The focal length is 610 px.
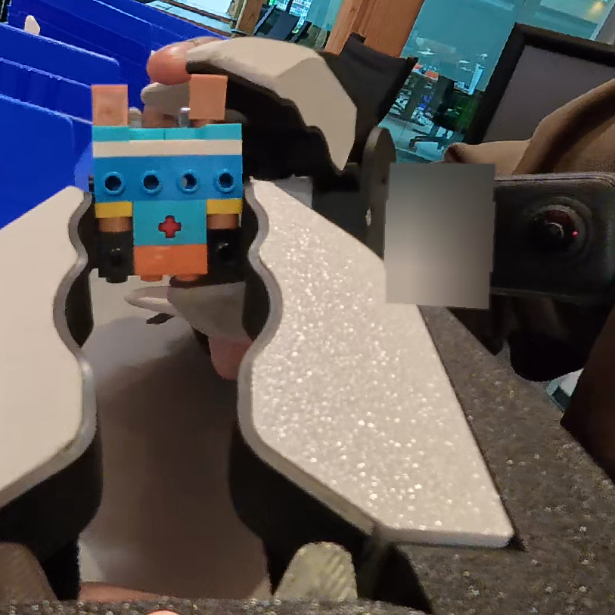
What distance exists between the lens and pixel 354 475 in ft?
0.241

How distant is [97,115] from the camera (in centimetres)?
11.8

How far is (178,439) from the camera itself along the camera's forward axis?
264mm

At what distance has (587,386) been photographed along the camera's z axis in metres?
0.387

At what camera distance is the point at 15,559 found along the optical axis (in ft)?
0.189
